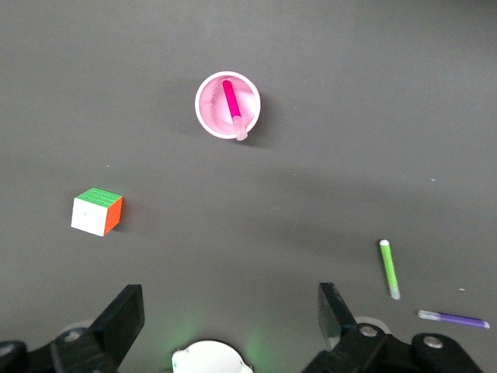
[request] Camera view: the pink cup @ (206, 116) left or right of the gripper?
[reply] Left
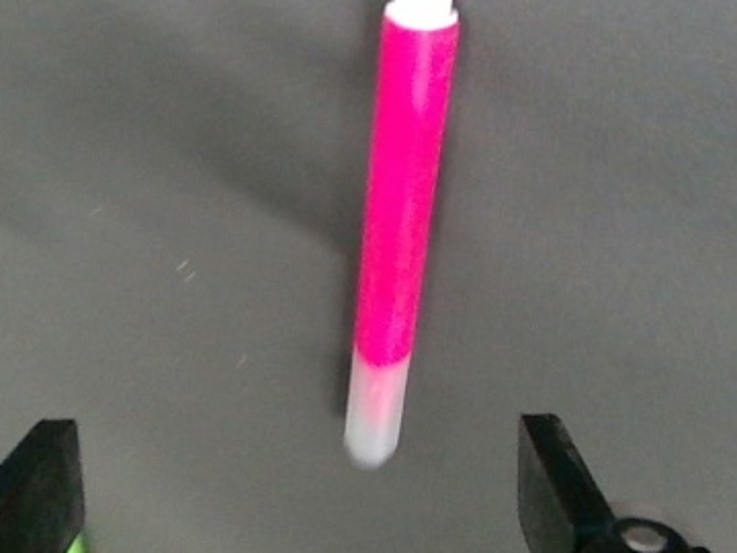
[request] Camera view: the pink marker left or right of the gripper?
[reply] Right
